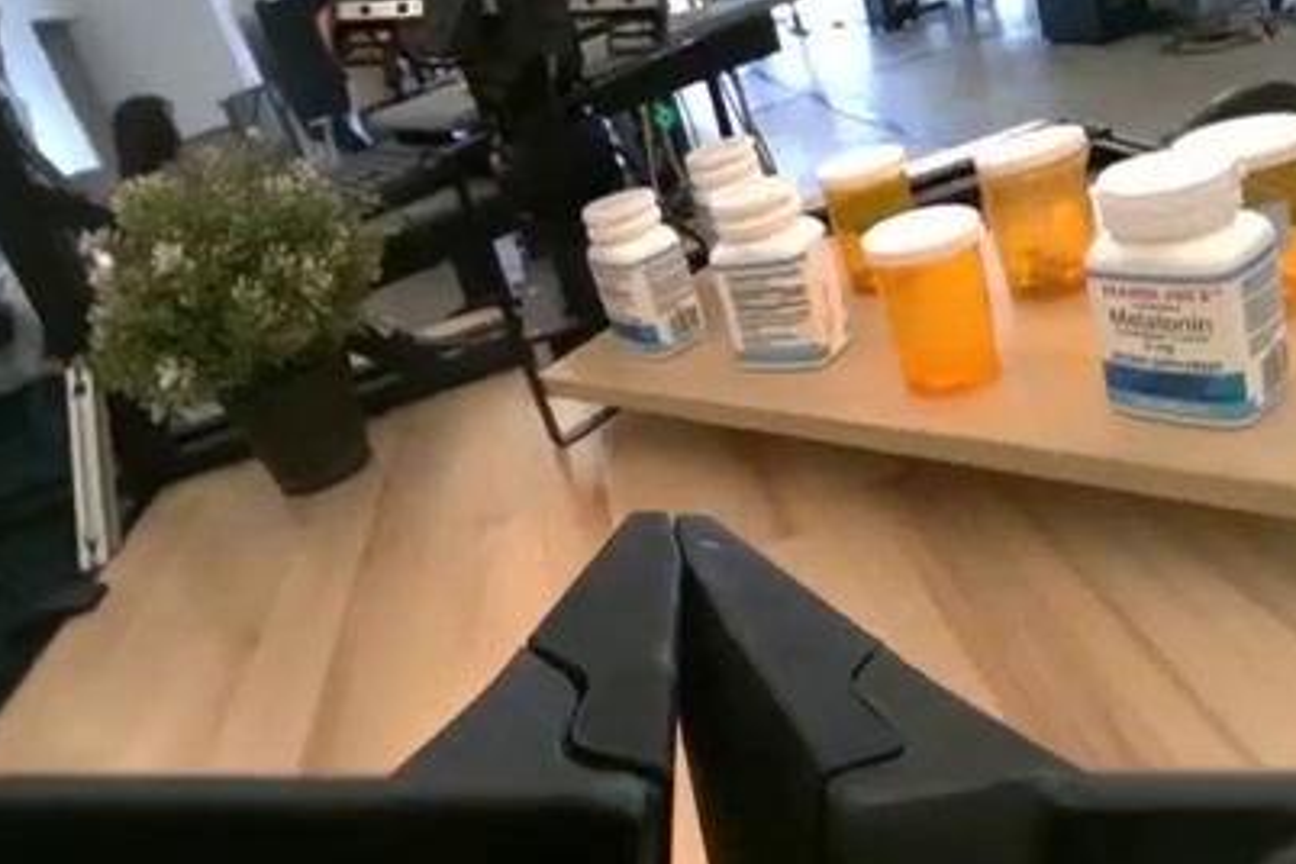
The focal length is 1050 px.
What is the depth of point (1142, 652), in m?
0.315
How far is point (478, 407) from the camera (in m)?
0.689
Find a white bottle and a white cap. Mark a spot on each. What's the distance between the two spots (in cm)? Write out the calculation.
White bottle: at (772, 256), depth ≈ 46.1 cm
White cap: at (930, 233), depth ≈ 38.9 cm
Gap in the image plane ≈ 4.6 cm
Depth gap = 46.1 − 38.9 = 7.2 cm
Total distance = √(gap in the image plane² + depth gap²) = √(4.6² + 7.2²) = 8.5 cm
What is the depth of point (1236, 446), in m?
0.321
